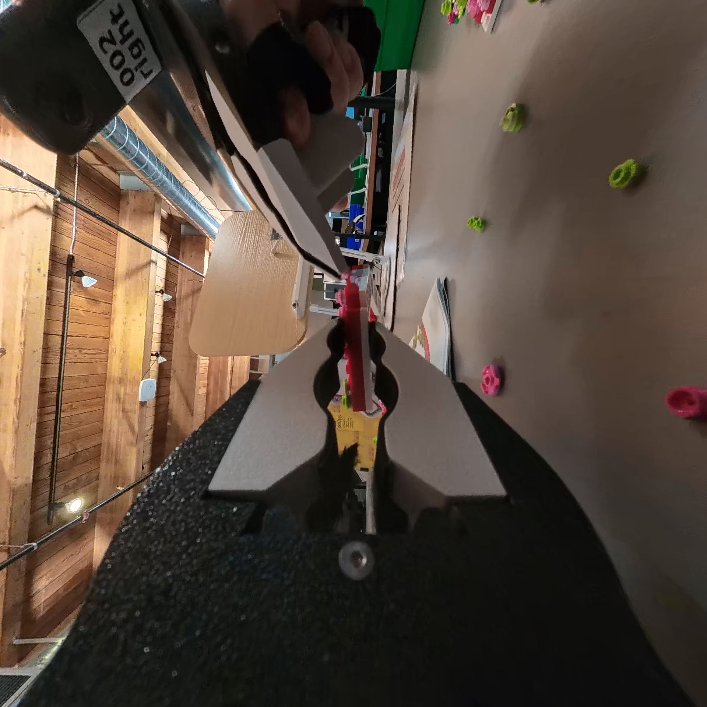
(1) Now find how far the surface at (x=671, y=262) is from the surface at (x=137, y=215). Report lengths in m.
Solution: 4.36
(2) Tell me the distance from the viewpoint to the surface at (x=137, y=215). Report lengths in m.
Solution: 3.31
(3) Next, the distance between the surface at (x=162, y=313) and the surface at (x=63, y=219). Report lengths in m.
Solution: 1.66
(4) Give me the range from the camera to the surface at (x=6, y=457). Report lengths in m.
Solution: 2.04
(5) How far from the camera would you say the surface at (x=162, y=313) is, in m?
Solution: 4.19
